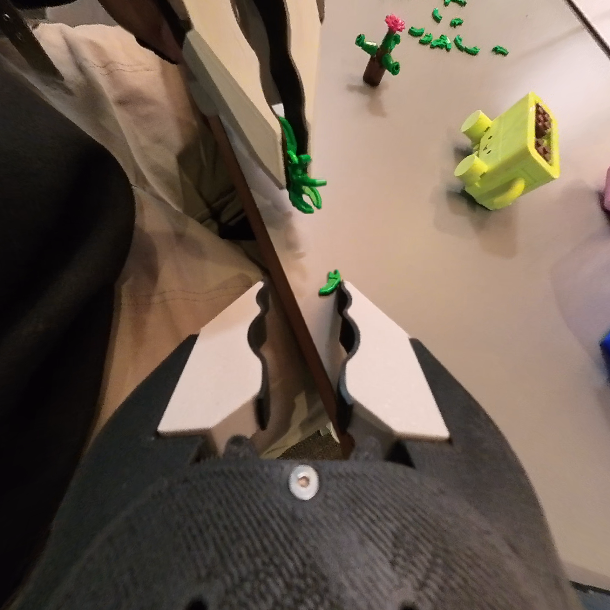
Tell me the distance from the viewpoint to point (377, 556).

4.1 cm

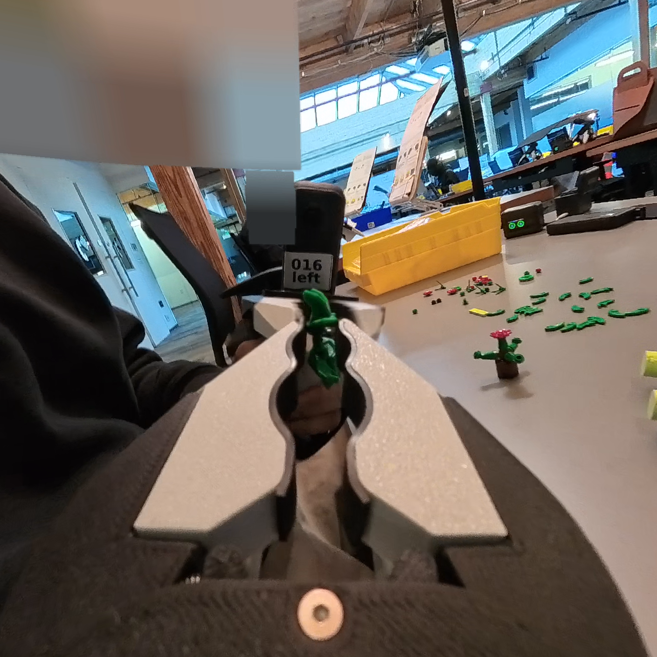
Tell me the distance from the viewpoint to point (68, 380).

25.7 cm

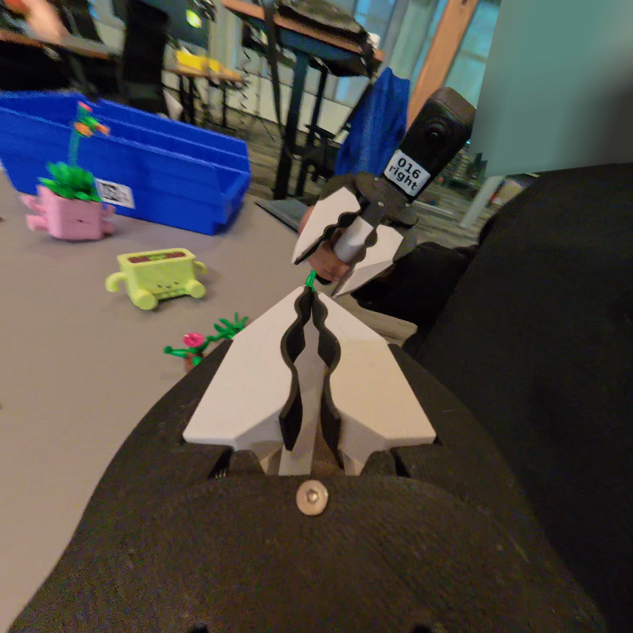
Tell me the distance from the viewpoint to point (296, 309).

11.3 cm

